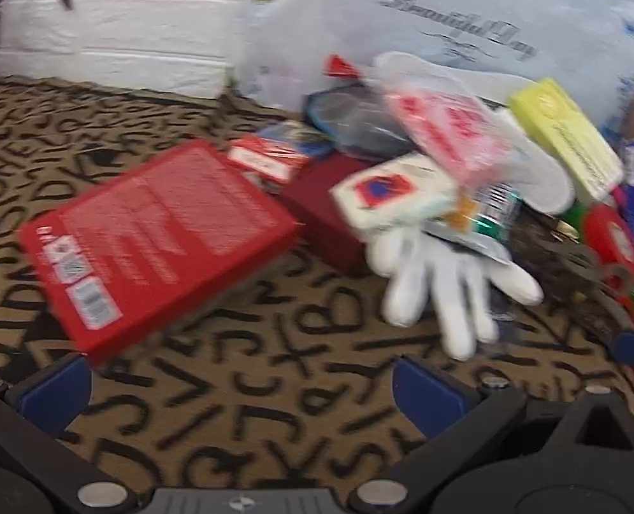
Q1. Estimate the camera's range to the yellow box. [cm] Return JSON.
A1. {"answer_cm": 37.3}

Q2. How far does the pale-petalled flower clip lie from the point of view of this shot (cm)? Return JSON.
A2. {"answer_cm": null}

Q3. please estimate depth for the pink packet
[cm] Return JSON.
A3. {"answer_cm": 31.2}

Q4. Find a red box and give the pixel. Return JSON.
A4. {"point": [152, 238]}

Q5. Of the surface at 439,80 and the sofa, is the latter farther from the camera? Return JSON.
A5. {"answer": null}

